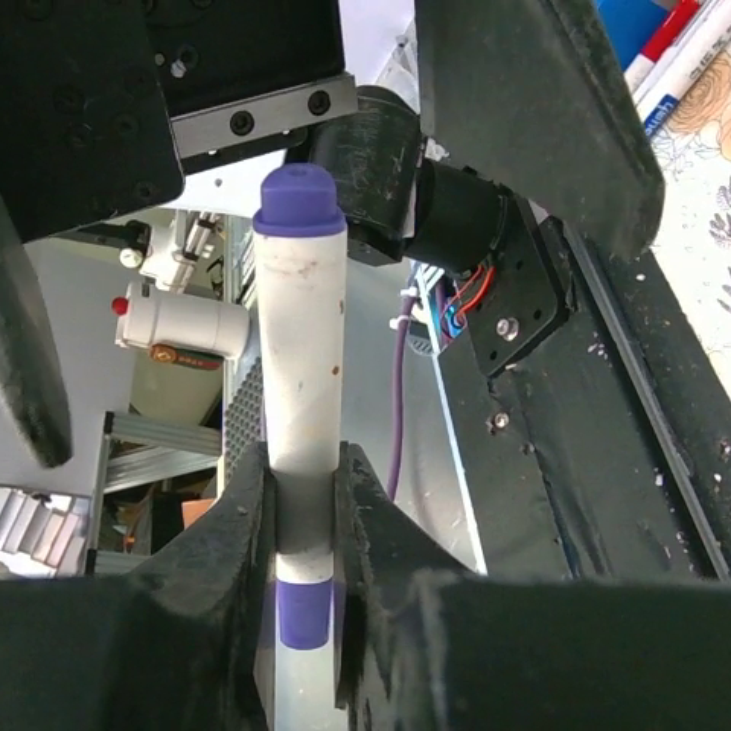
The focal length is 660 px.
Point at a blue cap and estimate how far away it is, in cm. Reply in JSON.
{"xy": [297, 213], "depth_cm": 8.9}
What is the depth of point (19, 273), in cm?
9.0
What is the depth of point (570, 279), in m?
0.364
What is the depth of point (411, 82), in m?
0.593
